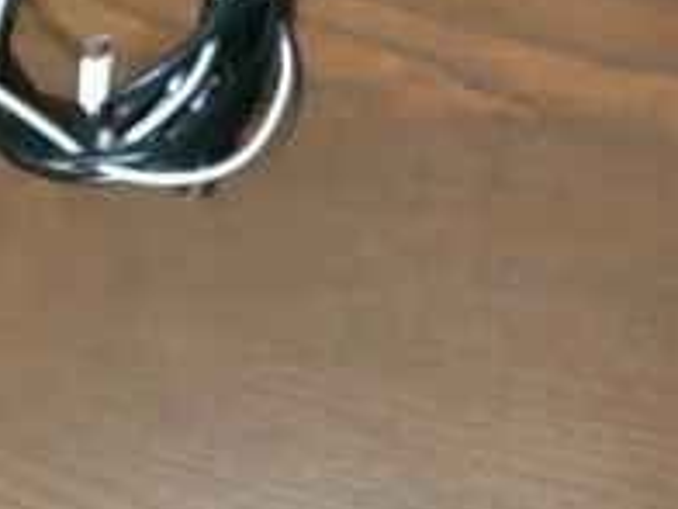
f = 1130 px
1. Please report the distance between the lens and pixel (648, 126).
13.7 in
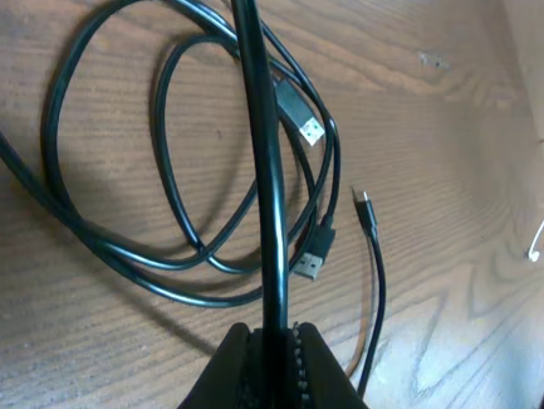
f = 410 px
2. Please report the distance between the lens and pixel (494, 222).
19.4 in
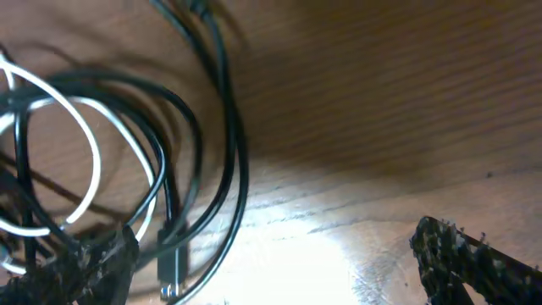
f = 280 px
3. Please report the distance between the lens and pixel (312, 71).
5.5 in
